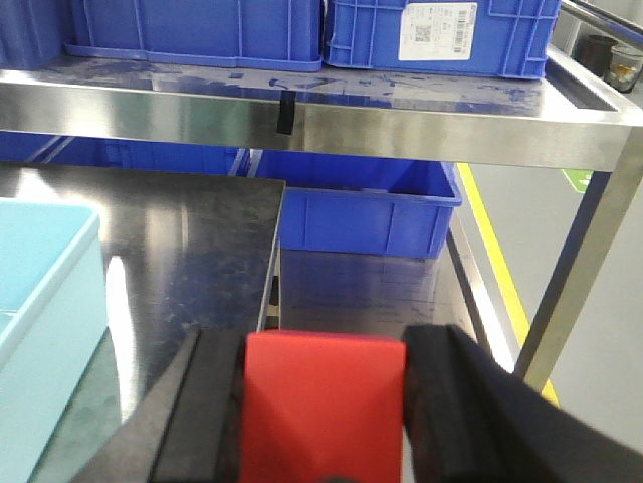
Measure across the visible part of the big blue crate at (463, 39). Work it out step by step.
Actual span ~ 30.3 cm
Opposite edges: (326, 39), (549, 39)
Apparent span = 549 - 326 = 223 px
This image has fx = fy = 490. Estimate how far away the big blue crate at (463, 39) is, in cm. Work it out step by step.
Depth = focal length * actual span / apparent span = 490 * 30.3 / 223 = 66.6 cm
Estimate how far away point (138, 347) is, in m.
0.37
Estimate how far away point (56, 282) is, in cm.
28.6
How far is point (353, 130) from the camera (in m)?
0.54
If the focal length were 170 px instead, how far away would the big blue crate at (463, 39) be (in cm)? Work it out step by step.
Depth = focal length * actual span / apparent span = 170 * 30.3 / 223 = 23.1 cm
